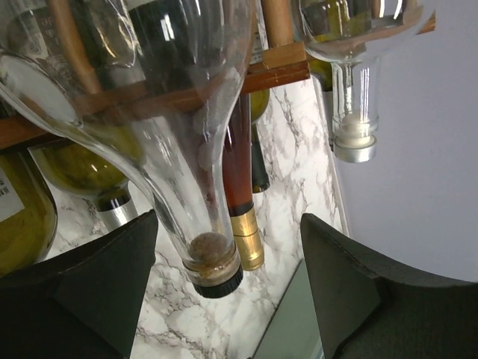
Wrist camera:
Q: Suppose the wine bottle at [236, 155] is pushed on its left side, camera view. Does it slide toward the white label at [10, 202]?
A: no
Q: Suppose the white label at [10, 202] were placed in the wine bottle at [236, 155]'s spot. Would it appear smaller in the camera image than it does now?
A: yes
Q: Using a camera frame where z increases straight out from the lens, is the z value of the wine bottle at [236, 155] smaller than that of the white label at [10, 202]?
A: no
